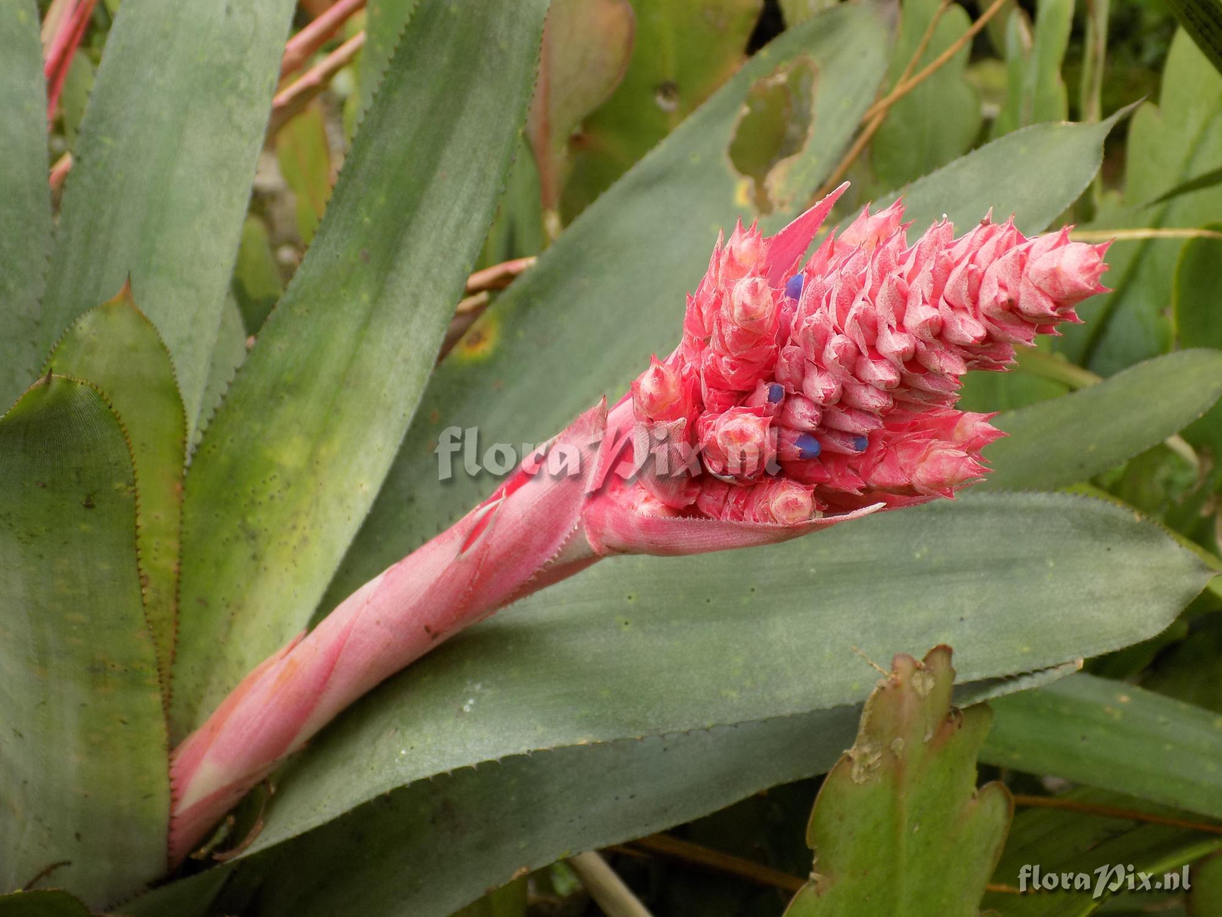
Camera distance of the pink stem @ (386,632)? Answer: 15.8 inches.
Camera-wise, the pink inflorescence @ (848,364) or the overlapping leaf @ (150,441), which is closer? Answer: The pink inflorescence.
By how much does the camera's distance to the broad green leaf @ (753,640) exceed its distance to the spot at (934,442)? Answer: 3.9 inches.
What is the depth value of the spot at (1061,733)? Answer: 20.0 inches.
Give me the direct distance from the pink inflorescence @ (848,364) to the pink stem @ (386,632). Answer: 6.4 inches.
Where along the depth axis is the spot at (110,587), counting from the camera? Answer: 14.9 inches.
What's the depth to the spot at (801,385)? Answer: 13.2 inches.
